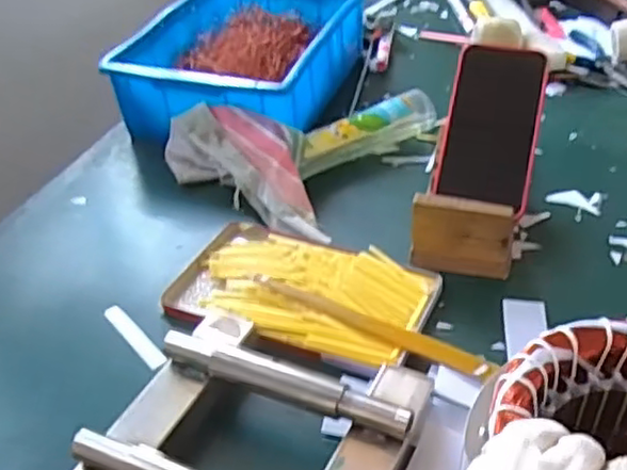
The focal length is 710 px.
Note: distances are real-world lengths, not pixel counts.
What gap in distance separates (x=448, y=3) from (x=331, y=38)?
0.32 meters

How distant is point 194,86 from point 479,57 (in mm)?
311

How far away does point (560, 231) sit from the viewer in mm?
618

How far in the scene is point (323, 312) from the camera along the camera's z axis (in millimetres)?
539

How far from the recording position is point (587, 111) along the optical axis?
780mm

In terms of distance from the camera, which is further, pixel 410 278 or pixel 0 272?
pixel 0 272

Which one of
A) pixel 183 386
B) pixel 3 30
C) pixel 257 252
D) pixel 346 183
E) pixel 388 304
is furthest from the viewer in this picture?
pixel 3 30

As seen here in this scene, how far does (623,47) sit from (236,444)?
0.66m

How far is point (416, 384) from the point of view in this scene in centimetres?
46.5

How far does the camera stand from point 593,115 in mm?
772

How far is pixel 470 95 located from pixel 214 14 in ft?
1.07

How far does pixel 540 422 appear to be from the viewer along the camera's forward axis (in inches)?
10.96

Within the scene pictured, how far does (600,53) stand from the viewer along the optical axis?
84.9cm

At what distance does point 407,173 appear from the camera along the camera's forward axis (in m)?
0.71

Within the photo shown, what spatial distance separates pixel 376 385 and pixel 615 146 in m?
0.41

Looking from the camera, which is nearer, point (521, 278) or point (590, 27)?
point (521, 278)

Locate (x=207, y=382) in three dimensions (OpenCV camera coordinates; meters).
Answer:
(-0.071, 0.100, 0.482)

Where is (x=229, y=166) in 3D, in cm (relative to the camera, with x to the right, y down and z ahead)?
(-7.7, -6.3, 68.7)

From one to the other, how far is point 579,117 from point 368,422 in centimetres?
48.6

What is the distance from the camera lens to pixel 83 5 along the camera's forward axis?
1.37m

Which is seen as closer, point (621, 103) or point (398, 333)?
point (398, 333)

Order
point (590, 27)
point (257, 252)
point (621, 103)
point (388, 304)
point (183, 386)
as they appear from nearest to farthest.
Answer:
1. point (183, 386)
2. point (388, 304)
3. point (257, 252)
4. point (621, 103)
5. point (590, 27)

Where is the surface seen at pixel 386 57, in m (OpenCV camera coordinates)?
(0.092, -0.217, 0.895)
